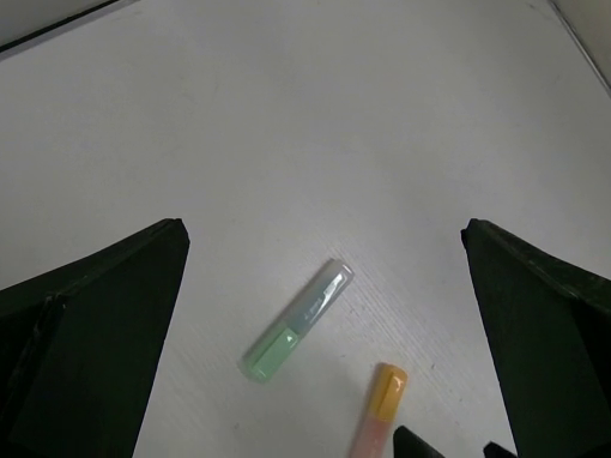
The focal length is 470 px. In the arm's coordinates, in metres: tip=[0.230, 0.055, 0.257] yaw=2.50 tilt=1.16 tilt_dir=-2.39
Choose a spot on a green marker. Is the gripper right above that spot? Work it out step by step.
Green marker: pixel (266, 355)
Going straight down, the gripper lands at: (215, 266)
Offset right in the image ≈ 0.043 m
Offset up in the image ≈ -0.069 m
Image right, in the arm's axes = (cos(yaw), sin(yaw)) = (cos(2.50), sin(2.50)) = (-0.801, 0.598)
Image up, in the arm's axes = (-sin(yaw), cos(yaw)) = (-0.598, -0.801)
Move = offset right * image right + offset up * image up = 0.043 * (-0.801, 0.598) + (-0.069) * (-0.598, -0.801) = (0.007, 0.081) m
Goal = tip + move = (0.230, 0.055) + (0.007, 0.081) = (0.237, 0.136) m
Length of the move = sqrt(0.007^2 + 0.081^2) = 0.081 m
Lined up (within 0.02 m)? 0.081 >= 0.02, so no
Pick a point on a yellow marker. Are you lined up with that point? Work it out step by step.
Yellow marker: pixel (392, 379)
Going straight down, the gripper lands at: (215, 266)
Offset right in the image ≈ 0.153 m
Offset up in the image ≈ -0.094 m
Image right, in the arm's axes = (cos(yaw), sin(yaw)) = (cos(2.50), sin(2.50)) = (-0.801, 0.598)
Image up, in the arm's axes = (-sin(yaw), cos(yaw)) = (-0.598, -0.801)
Move = offset right * image right + offset up * image up = 0.153 * (-0.801, 0.598) + (-0.094) * (-0.598, -0.801) = (-0.066, 0.167) m
Goal = tip + move = (0.230, 0.055) + (-0.066, 0.167) = (0.164, 0.222) m
Length of the move = sqrt((-0.066)^2 + 0.167^2) = 0.180 m
Lined up (within 0.02 m)? 0.180 >= 0.02, so no
